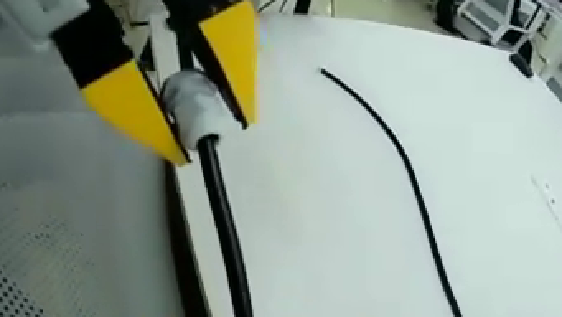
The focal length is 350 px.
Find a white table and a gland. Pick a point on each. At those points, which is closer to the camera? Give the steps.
White table: pixel (518, 160), depth ≈ 48.5 cm
Gland: pixel (192, 106), depth ≈ 11.7 cm
Comparison: 11.7 < 48.5
Answer: gland
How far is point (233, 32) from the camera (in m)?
0.11
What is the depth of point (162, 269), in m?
0.28
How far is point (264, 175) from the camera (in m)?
0.35
